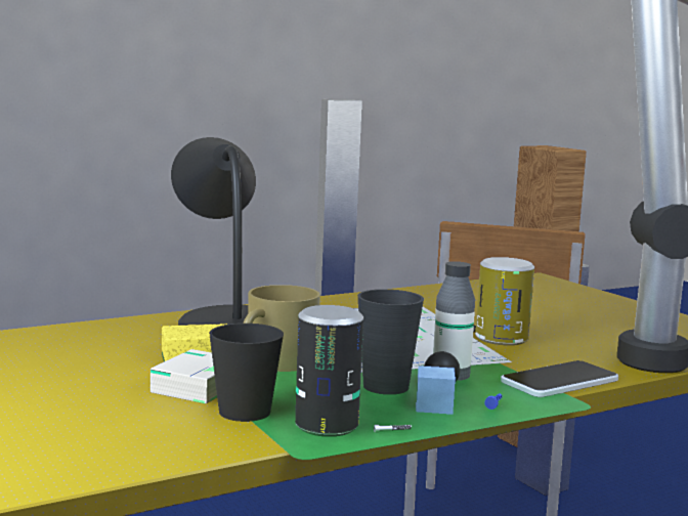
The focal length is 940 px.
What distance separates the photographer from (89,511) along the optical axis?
0.807 meters

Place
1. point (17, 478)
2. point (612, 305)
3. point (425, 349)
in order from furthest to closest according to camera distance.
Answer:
point (612, 305)
point (425, 349)
point (17, 478)

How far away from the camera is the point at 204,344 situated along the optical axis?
1.141 m

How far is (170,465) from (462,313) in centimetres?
41.5

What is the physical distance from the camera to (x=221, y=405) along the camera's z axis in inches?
38.79

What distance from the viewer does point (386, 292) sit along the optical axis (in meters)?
1.118

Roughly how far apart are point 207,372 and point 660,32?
0.668 metres

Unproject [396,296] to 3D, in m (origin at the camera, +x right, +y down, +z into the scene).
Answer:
(0.062, 0.046, 1.118)

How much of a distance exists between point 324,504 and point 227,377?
6.465 ft

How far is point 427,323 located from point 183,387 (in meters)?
0.471

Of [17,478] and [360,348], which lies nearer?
[17,478]

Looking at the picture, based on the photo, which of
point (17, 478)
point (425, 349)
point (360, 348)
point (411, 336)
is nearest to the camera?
point (17, 478)

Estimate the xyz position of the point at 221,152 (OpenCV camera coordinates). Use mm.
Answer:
(-175, -151, 1341)

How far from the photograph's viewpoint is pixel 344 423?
94.7cm

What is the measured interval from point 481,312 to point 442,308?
0.626 ft

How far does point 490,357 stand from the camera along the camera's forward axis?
1.236 meters

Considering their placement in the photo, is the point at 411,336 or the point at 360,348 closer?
the point at 360,348

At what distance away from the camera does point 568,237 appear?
273.2 cm

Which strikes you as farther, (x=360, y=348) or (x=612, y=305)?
(x=612, y=305)

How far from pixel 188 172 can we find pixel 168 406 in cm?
46.1

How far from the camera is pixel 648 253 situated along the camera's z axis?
1.204 meters

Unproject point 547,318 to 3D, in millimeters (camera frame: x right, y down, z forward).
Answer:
(311, 93, 1448)

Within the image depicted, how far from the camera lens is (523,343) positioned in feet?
4.298
